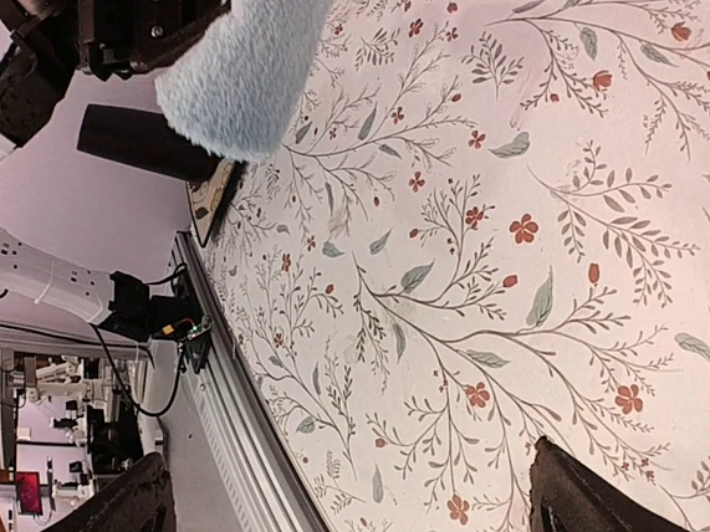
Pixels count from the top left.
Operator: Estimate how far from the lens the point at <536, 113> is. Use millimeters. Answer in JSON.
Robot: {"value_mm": 216}
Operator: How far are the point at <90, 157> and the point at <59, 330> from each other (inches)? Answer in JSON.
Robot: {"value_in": 15.3}
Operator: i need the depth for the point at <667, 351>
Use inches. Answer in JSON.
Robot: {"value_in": 5.9}
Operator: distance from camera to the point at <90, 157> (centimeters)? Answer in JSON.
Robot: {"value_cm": 62.0}
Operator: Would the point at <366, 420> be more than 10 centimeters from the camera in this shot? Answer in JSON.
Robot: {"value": true}
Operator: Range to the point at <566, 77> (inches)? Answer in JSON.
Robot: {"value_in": 7.9}
